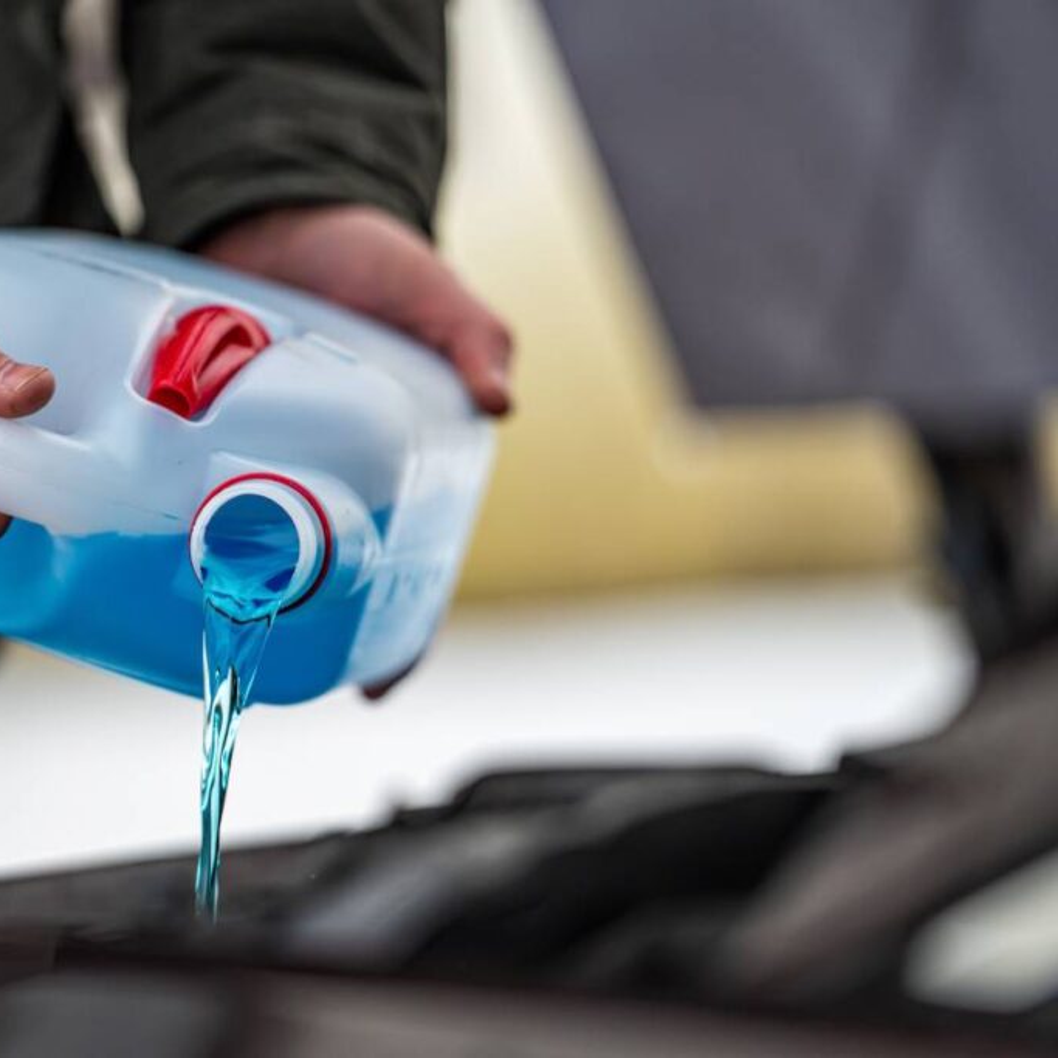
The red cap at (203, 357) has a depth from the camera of 0.810 metres.
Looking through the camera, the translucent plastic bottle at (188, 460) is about 0.799 metres away.
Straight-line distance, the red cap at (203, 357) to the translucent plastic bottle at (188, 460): 0.032 metres.
